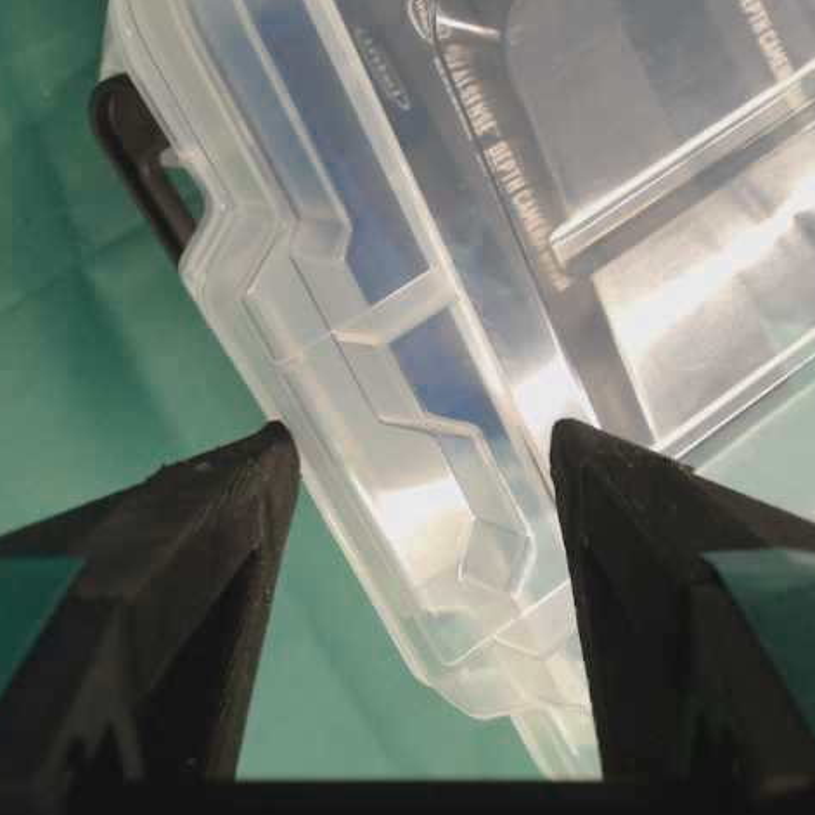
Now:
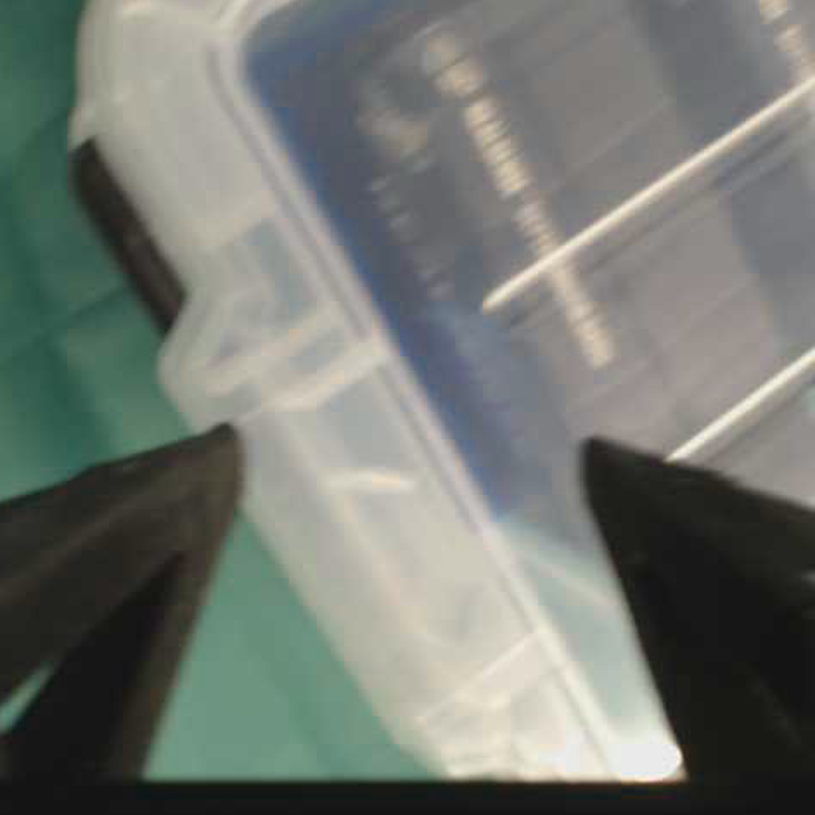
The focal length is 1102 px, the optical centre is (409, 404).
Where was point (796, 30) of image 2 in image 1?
out of view
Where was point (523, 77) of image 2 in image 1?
[501, 22]
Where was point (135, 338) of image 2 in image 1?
[158, 271]
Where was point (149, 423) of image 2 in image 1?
[172, 349]
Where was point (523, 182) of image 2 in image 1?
[502, 120]
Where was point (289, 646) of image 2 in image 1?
[303, 558]
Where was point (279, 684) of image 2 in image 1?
[293, 593]
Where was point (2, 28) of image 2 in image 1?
out of view
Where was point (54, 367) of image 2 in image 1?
[84, 297]
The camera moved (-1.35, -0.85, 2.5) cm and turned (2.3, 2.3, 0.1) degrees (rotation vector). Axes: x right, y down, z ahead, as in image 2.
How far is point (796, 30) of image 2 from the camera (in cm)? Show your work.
Match in image 1: out of view, so can't triangulate
Depth ≈ 25.6 cm
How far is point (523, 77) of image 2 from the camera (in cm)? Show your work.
Match in image 1: (501, 22)
Lens distortion: small
Corrected for the turn = (501, 22) rotated by (-2.3, -2.3, -0.1) degrees = (455, 72)
Shift in x = 455 - 523 = -68 px
Pixels from centre = 455 - 409 = 46 px
Depth = (focal length · move right - pixels from centre · move ahead) / shift = (1102 · (-1.35) - 46 · 2.5) / (-68) = (-1487.7 - 115) / (-68) = -1602.7 / (-68) = 23.6 cm
